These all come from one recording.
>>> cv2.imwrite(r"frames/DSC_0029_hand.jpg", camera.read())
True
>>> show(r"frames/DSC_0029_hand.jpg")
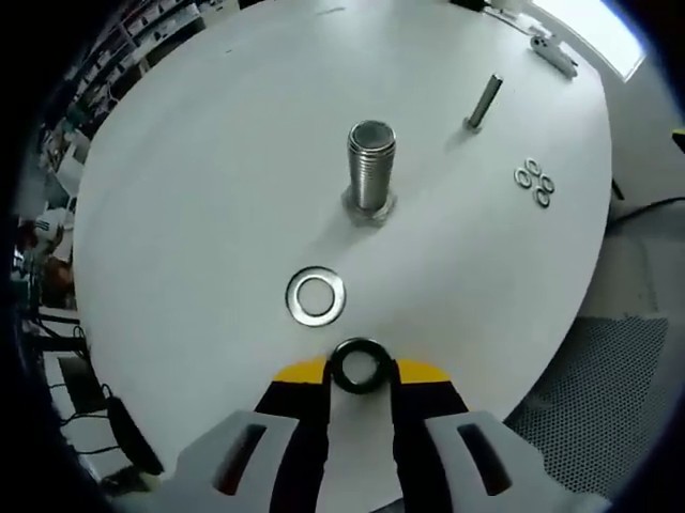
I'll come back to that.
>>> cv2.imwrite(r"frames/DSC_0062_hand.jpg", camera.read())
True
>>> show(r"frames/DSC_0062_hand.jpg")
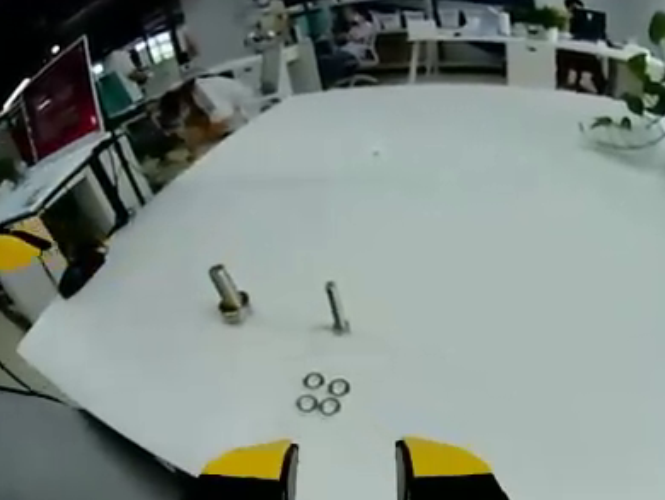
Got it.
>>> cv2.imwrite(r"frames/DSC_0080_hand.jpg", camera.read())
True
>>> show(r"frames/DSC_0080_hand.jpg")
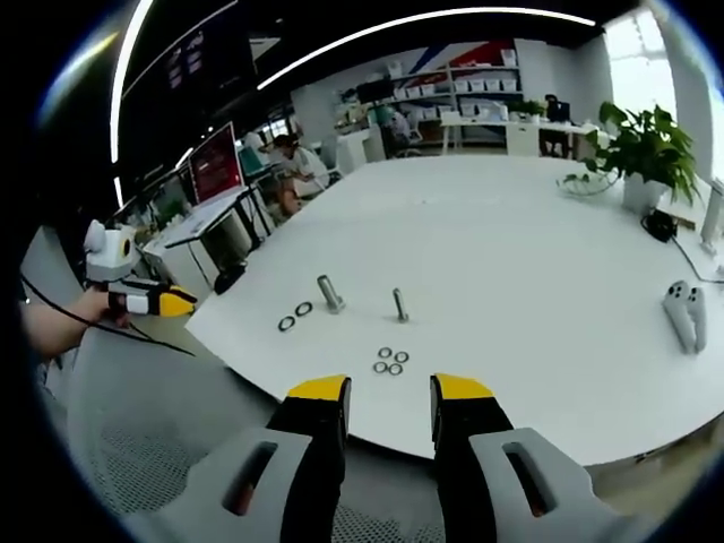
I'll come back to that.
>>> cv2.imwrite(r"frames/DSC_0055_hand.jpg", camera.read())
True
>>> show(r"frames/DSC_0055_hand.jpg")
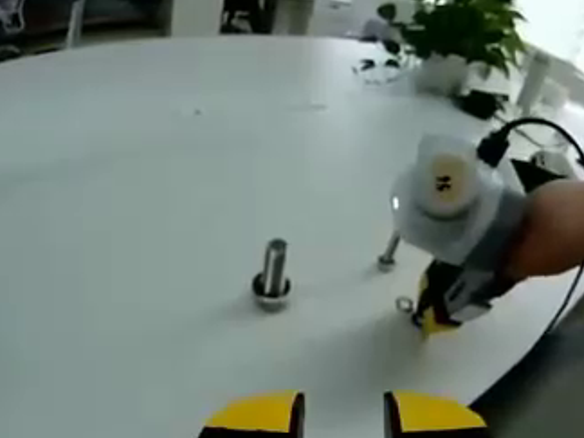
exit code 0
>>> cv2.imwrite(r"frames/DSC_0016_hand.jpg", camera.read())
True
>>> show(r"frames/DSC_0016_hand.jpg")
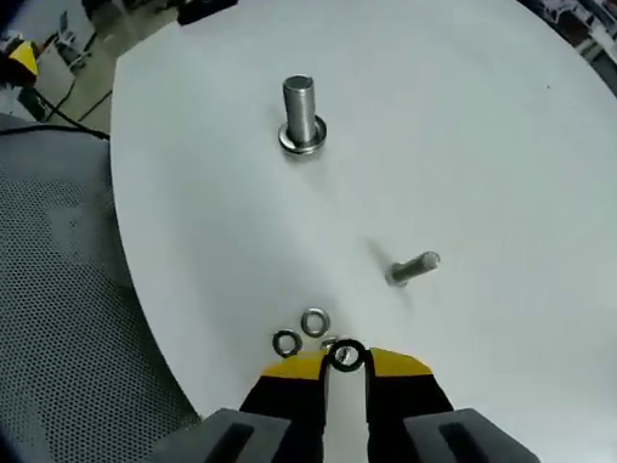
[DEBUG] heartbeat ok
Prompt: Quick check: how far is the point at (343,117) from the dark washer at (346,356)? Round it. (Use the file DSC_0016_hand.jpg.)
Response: They're about 19 cm apart.

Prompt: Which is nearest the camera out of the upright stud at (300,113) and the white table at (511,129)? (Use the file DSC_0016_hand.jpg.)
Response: Should be the upright stud.

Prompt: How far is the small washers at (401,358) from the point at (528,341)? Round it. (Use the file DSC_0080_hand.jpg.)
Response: Estimated: 17 cm.

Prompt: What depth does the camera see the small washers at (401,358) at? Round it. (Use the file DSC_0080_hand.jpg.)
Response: 30 cm.

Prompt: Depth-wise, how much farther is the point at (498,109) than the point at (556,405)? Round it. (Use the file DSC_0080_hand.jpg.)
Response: About 212 cm.

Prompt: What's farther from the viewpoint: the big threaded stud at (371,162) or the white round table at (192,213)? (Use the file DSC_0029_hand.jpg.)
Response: The white round table is more distant.

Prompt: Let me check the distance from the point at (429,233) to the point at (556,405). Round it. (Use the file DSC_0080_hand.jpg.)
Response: 42 cm

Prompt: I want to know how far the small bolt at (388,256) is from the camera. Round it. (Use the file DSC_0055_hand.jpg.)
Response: About 40 cm from the camera.

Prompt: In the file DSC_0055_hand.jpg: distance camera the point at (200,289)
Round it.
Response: Looks like 35 cm.

